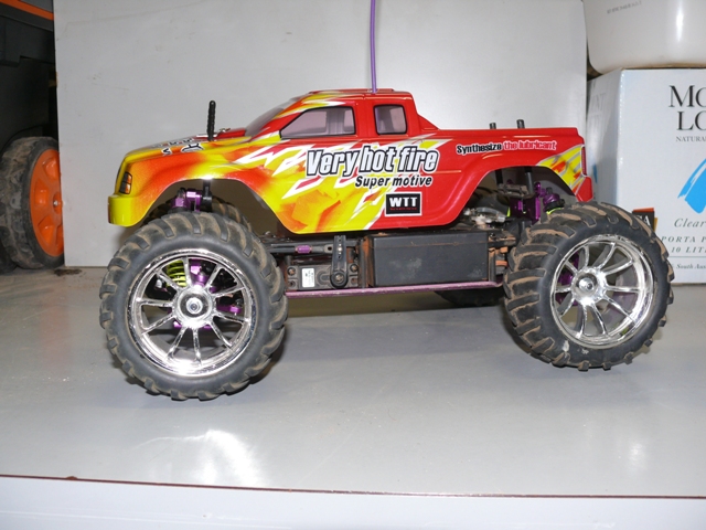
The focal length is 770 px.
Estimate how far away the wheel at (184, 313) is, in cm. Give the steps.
Endpoints: (126, 312), (256, 312)
Real size ≈ 8.1 cm
Size in the image = 256 - 126 = 130 px
Distance = focal length × real size / size in the image = 770 × 8.1 / 130 = 48.0 cm
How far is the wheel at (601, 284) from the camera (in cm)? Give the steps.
Endpoints: (601, 234), (601, 349)
Real size ≈ 8.1 cm
Size in the image = 349 - 234 = 115 px
Distance = focal length × real size / size in the image = 770 × 8.1 / 115 = 54.2 cm
